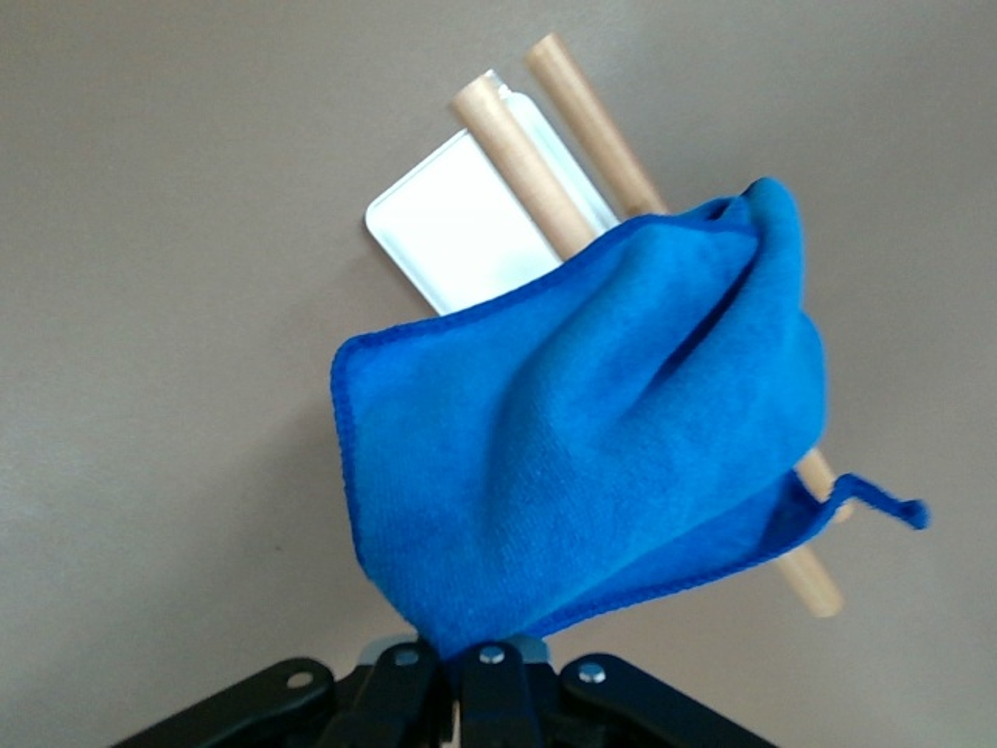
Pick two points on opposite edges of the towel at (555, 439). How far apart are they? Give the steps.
Physical span ≈ 13.1 cm
Opposite edges: (347, 502), (821, 359)
Span in pixels = √((821 - 347)² + (502 - 359)²) = 495 px
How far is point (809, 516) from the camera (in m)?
0.174
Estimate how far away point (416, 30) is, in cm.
29.5
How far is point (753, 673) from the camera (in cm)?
39.2
